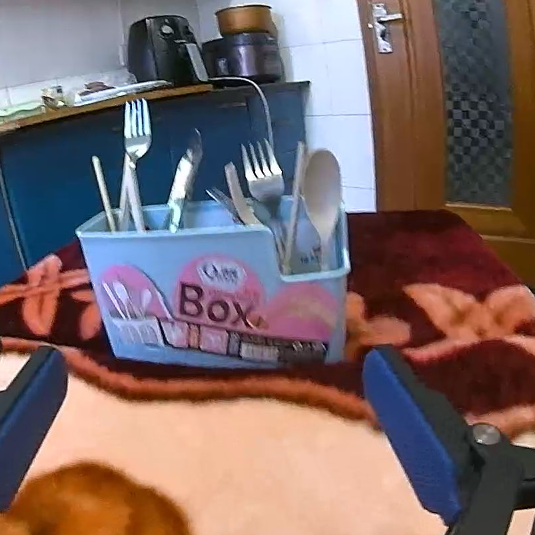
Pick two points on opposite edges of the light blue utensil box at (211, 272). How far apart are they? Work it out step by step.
Actual span ≈ 12.5 cm
Edges: (208, 366), (214, 203)
Apparent span = √((214 - 208)² + (366 - 203)²) = 163 px
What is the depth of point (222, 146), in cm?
124.3
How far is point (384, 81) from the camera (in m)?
1.27
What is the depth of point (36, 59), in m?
1.22
